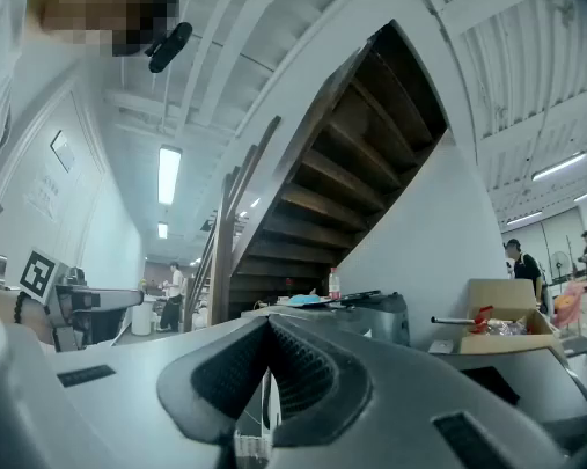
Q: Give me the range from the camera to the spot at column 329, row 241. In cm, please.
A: 173.5 cm.
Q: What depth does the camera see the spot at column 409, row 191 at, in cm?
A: 160.6 cm.
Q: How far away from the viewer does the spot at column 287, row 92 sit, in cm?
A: 96.0 cm.
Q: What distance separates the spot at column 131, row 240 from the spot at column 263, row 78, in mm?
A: 3222 mm.
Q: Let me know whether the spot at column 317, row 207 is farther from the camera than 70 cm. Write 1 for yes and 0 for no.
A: 1
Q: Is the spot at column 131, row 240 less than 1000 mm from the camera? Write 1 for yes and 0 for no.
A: 0
